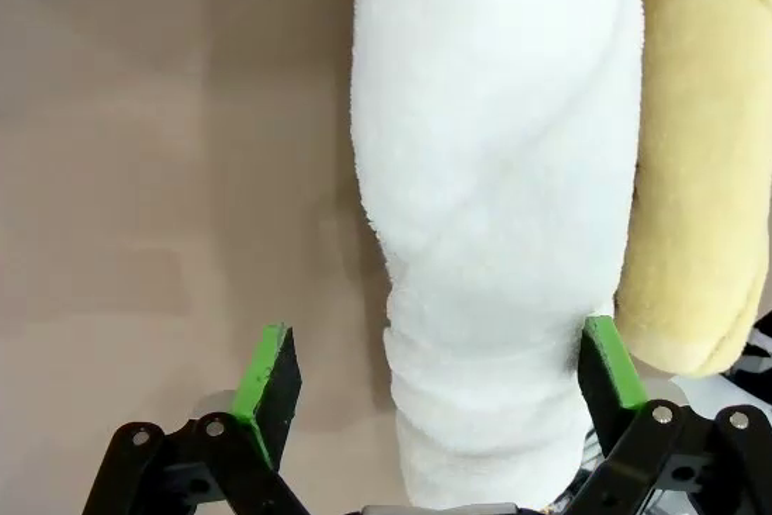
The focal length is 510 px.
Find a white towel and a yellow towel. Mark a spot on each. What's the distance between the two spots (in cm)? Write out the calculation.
White towel: pixel (495, 170), depth: about 12.7 cm
Yellow towel: pixel (706, 158), depth: about 19.6 cm
Offset in the image plane: about 10.2 cm
Depth offset = 19.6 - 12.7 = 6.9 cm
Straight-line distance = sqrt(offset in the image plane^2 + depth offset^2) = sqrt(10.2^2 + 6.9^2) = 12.3 cm
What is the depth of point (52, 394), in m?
0.14
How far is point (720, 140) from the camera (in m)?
0.19
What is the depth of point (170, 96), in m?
0.14
